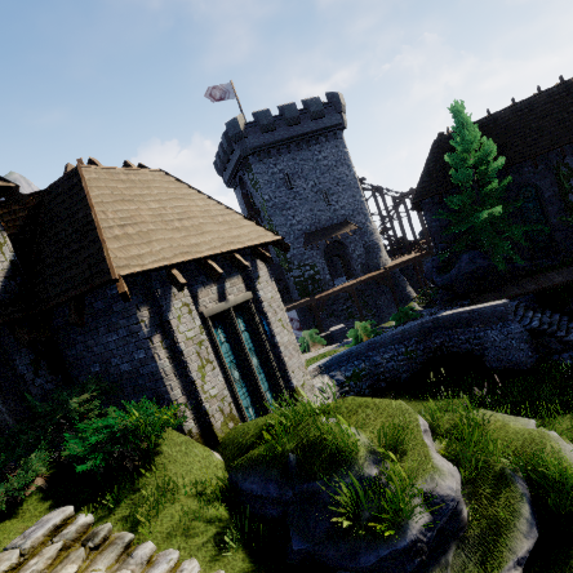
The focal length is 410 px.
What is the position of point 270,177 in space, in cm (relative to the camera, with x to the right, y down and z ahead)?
(-146, -990, 3872)

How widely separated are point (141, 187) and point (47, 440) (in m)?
6.89

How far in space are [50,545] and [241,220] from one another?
394 inches

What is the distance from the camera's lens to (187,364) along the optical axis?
30.6 feet

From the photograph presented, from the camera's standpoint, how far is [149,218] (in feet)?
34.4

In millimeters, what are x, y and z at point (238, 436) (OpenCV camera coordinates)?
(-1096, 3425, 9187)

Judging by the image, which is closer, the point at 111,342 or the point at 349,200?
the point at 111,342

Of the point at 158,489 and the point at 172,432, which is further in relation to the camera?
the point at 172,432

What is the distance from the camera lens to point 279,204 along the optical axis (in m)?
38.8

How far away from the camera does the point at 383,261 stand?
1610 inches

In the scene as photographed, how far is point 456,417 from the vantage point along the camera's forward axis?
8.07 m

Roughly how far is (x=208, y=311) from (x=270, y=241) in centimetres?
393

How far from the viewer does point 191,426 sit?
9.12 metres

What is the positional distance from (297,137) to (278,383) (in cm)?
3162

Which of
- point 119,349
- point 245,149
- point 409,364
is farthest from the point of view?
point 245,149

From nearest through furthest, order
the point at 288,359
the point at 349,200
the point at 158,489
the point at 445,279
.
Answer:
the point at 158,489
the point at 288,359
the point at 445,279
the point at 349,200

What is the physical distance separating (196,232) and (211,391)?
14.0 feet

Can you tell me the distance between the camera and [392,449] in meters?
6.46

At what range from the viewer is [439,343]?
1774 cm

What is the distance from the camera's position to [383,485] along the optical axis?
230 inches

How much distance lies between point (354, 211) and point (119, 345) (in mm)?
34375

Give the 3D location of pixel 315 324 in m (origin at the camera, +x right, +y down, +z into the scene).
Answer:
(2.72, 3.64, 38.35)

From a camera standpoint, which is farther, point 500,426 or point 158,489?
point 500,426
